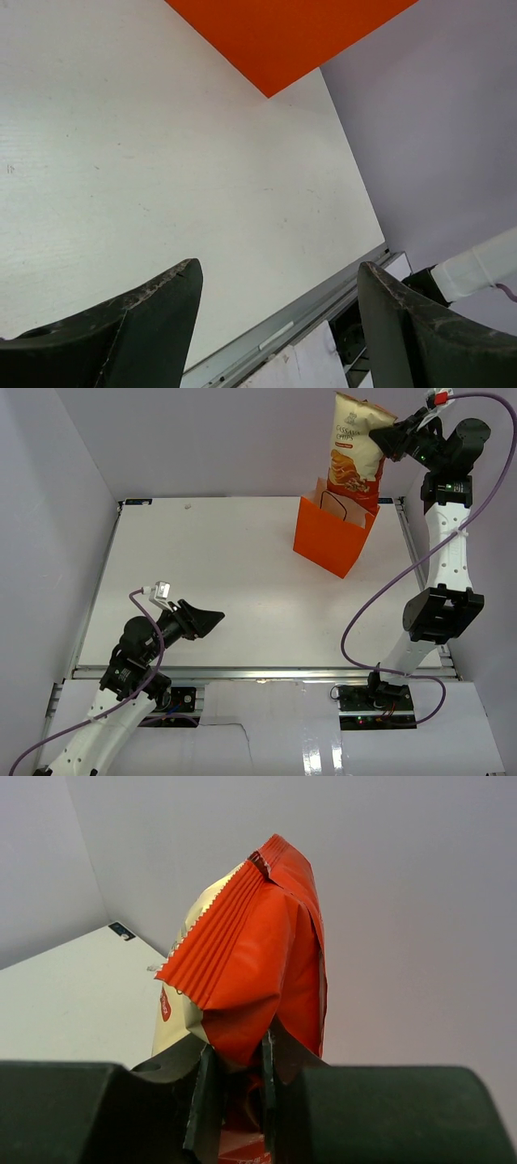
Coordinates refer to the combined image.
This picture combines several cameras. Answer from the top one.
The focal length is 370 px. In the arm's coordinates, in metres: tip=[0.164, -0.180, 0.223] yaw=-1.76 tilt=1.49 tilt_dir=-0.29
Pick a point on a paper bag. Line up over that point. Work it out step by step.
Paper bag: pixel (280, 37)
Going straight down, the gripper lands at: (56, 345)
Offset right in the image ≈ 0.110 m
Offset up in the image ≈ 0.423 m
Image right, in the arm's axes = (cos(yaw), sin(yaw)) = (cos(-1.76), sin(-1.76)) = (-0.188, -0.982)
Image up, in the arm's axes = (-sin(yaw), cos(yaw)) = (0.982, -0.188)
Move = offset right * image right + offset up * image up = 0.110 * (-0.188, -0.982) + 0.423 * (0.982, -0.188) = (0.395, -0.188) m
New position = tip + move = (0.164, -0.180) + (0.395, -0.188) = (0.559, -0.368) m
Distance to move = sqrt(0.395^2 + (-0.188)^2) = 0.437 m
Lined up to begin with (within 0.02 m)? 0.437 >= 0.02, so no
